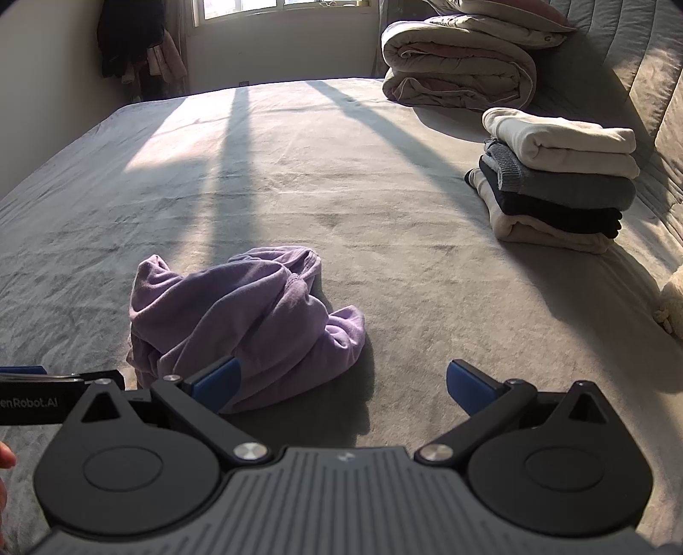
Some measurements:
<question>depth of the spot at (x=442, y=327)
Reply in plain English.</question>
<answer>The z-distance from the camera to the spot at (x=442, y=327) is 10.3 in.</answer>
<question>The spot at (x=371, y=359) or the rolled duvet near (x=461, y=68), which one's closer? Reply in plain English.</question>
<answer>Depth-wise, of the rolled duvet near (x=461, y=68) and the spot at (x=371, y=359), the nearer is the spot at (x=371, y=359).</answer>
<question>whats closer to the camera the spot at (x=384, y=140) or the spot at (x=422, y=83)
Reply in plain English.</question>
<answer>Of the spot at (x=384, y=140) and the spot at (x=422, y=83), the camera is closer to the spot at (x=384, y=140).</answer>
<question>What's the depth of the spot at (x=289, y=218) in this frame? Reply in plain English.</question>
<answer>The picture puts the spot at (x=289, y=218) at a depth of 15.3 in.</answer>
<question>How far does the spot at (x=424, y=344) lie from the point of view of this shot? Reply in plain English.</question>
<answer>The depth of the spot at (x=424, y=344) is 9.8 in.</answer>
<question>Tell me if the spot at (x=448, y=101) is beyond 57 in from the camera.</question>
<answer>no</answer>
